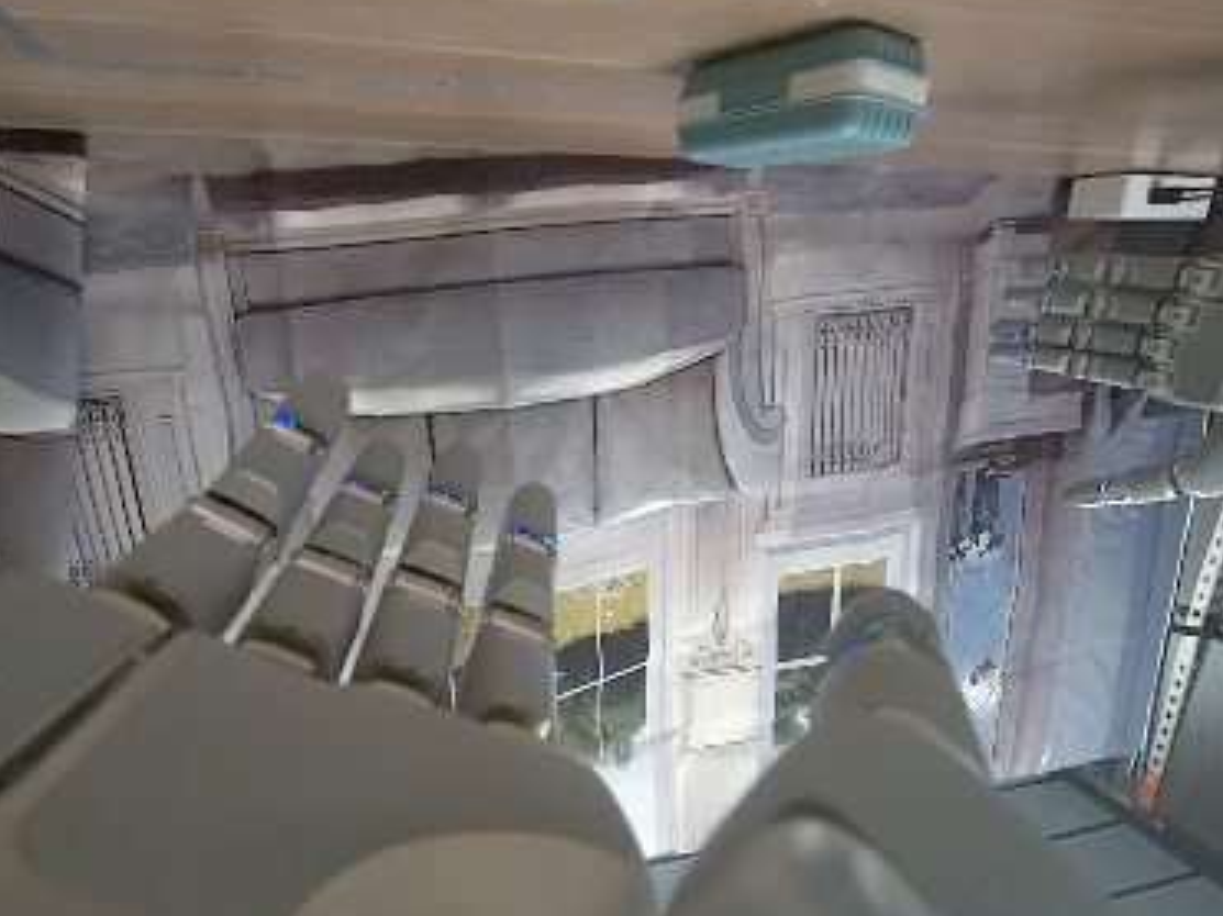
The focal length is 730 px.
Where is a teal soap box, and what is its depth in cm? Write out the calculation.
Position in the image: (819, 97)
Endpoints: (675, 116), (923, 80)
Size in pixels = sqrt((923 - 675)^2 + (116 - 80)^2) = 251 px
Physical size: about 13.0 cm
Depth = focal length * physical size / size in pixels = 730 * 13.0 / 251 = 37.8 cm
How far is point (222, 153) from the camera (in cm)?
68.2
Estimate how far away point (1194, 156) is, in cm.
78.0
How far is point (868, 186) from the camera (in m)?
0.896
